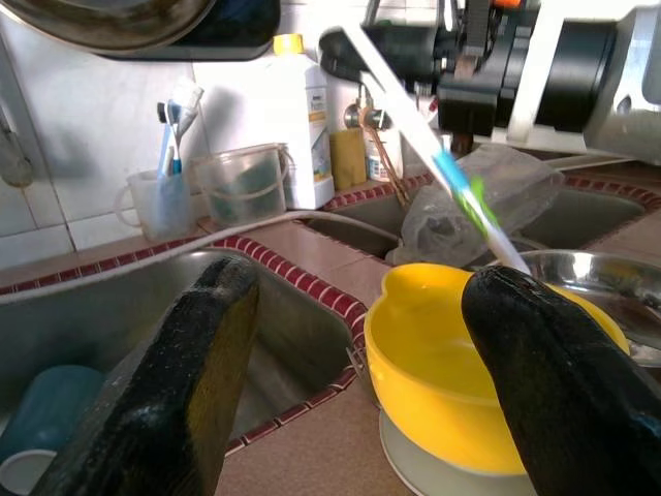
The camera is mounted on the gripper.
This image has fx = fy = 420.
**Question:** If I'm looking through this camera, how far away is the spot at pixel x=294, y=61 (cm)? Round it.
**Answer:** 52 centimetres

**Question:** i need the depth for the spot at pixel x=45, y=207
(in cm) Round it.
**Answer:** 48 centimetres

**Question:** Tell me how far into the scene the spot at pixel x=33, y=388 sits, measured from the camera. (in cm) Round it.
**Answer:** 39 centimetres

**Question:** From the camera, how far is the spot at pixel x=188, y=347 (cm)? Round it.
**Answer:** 6 centimetres

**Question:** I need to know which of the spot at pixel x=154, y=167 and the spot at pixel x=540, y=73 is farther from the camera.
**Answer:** the spot at pixel x=154, y=167

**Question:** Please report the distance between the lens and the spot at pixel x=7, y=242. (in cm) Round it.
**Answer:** 46 centimetres

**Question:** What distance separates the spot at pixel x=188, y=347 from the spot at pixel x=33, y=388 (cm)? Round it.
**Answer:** 44 centimetres

